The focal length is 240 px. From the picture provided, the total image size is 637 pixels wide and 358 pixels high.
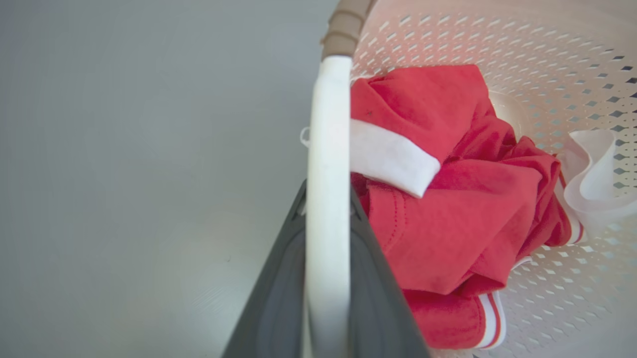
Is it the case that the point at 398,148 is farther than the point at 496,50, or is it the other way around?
the point at 496,50

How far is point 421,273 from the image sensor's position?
11.4cm

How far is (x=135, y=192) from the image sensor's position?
20.4cm

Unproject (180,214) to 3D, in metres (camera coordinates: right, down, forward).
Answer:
(-0.121, 0.038, 0.212)

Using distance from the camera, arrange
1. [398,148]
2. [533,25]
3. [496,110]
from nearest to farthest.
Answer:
[398,148]
[533,25]
[496,110]

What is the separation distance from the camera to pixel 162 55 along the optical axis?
0.20 meters

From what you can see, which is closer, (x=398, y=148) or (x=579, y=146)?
(x=398, y=148)

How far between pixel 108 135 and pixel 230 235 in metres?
0.13

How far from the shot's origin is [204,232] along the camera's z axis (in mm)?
217

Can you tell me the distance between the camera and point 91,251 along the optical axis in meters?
0.20

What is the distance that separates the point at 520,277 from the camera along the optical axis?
0.671 ft

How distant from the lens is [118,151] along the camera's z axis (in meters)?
0.20

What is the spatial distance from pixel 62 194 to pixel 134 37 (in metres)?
0.14

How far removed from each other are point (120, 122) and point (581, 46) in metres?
0.35

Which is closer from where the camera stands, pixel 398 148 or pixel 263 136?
pixel 398 148

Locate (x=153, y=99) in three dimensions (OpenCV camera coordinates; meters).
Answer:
(-0.139, -0.061, 0.202)

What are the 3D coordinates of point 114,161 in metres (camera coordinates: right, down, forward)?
(-0.171, -0.008, 0.199)

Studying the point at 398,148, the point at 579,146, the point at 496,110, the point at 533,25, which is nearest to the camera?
the point at 398,148

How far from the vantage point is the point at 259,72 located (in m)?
0.22

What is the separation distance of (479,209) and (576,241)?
163 mm

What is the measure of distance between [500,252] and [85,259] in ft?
1.01

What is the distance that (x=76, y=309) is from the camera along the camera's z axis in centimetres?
20.0

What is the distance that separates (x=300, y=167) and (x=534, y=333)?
21.9 centimetres
